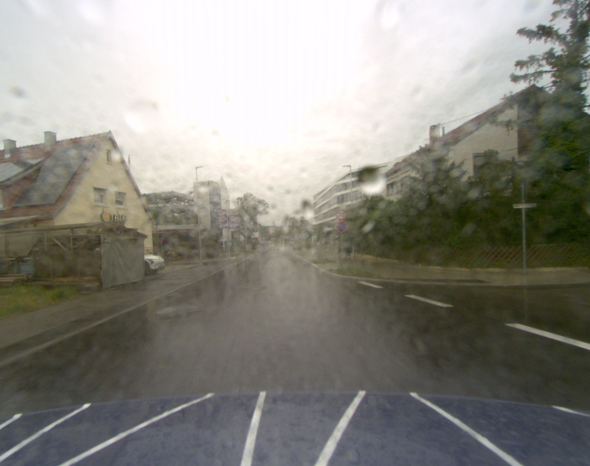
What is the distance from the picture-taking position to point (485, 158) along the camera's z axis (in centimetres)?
1230

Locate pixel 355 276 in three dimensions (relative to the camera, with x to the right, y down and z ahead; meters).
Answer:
(2.53, 1.93, 13.23)

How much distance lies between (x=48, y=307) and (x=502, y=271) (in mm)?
14985

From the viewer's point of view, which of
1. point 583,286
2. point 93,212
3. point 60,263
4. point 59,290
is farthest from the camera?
point 93,212

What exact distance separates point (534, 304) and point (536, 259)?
5.09 feet

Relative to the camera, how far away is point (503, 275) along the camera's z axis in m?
11.5

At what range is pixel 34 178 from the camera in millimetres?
16405

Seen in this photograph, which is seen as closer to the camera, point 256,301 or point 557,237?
point 256,301

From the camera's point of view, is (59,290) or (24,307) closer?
(24,307)

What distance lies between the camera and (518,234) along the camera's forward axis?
42.0 feet

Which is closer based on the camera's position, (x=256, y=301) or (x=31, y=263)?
(x=256, y=301)

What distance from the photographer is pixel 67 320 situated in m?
6.47

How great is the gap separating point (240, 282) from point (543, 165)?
38.9ft

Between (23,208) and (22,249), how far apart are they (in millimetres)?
6485

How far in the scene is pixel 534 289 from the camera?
1116cm

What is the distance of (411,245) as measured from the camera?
1527 centimetres

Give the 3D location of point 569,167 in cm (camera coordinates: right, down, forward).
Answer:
(1024, -245, 1246)

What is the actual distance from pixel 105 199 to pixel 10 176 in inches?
205

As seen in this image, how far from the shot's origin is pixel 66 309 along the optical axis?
7.50m

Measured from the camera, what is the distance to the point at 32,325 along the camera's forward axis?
6039mm

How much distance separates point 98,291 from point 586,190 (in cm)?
1767

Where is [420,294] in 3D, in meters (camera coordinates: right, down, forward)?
(5.81, 2.94, 14.60)

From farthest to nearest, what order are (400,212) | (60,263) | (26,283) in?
(400,212), (60,263), (26,283)
